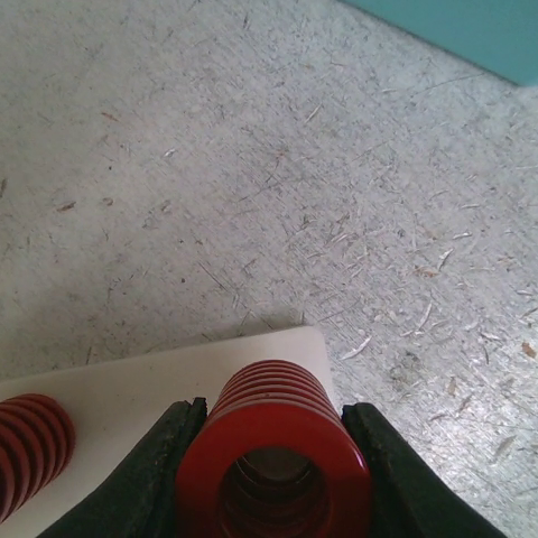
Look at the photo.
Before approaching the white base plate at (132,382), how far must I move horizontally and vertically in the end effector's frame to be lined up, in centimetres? 5.1 cm left / 2.9 cm down
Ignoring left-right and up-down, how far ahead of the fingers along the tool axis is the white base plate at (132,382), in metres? 0.050 m
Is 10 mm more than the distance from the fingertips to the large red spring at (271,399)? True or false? false
